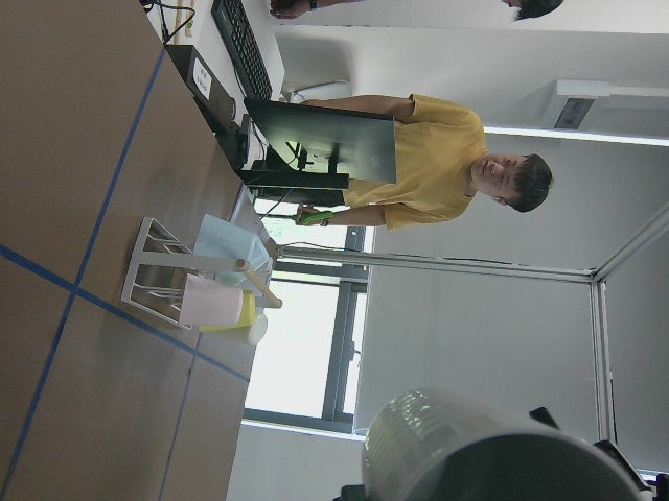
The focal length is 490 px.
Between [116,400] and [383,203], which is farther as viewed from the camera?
[383,203]

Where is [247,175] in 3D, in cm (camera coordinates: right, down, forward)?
(-22.7, -20.1, 125.7)

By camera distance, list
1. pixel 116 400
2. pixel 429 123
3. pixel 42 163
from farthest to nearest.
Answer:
1. pixel 429 123
2. pixel 116 400
3. pixel 42 163

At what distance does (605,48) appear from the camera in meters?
2.16

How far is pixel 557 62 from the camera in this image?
227.1 cm

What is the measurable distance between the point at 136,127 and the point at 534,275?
3.540 feet

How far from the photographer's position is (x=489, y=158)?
5.220 feet

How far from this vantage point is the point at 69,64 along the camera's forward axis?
55.6cm

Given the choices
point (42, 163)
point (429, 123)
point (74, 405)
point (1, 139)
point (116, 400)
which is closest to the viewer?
point (1, 139)

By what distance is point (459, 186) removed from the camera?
168.5 cm

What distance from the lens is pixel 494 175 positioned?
1556 mm

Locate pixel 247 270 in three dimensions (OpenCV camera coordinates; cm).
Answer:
(-12.5, 2.5, 69.4)

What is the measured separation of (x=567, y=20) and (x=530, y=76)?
31.1cm

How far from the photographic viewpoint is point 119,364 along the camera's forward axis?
712 mm

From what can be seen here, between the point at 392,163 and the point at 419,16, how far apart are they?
1306mm

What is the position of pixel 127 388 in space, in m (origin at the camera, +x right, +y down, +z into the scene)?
(-0.315, 0.206, 0.737)

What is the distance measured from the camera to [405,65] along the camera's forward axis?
7.945ft

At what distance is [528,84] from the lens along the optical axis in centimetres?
242.9

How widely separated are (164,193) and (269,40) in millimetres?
961

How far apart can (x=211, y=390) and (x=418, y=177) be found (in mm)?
1004

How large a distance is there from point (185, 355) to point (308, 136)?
0.56 m

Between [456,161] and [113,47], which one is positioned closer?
[113,47]

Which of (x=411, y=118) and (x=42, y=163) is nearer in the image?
(x=42, y=163)
